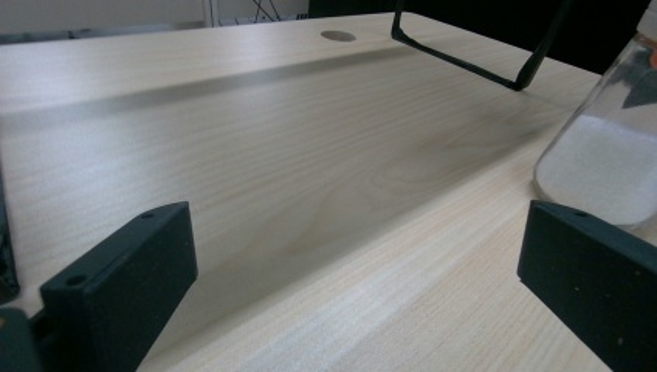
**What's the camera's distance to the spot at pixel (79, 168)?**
About 20.7 centimetres.

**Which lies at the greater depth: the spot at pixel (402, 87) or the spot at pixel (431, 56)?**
The spot at pixel (431, 56).

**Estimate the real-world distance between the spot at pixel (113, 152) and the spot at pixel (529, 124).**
About 36.6 centimetres.

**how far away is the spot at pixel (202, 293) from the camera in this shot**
About 15.1 centimetres.

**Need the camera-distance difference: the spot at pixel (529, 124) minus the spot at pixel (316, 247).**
About 15.6 centimetres.

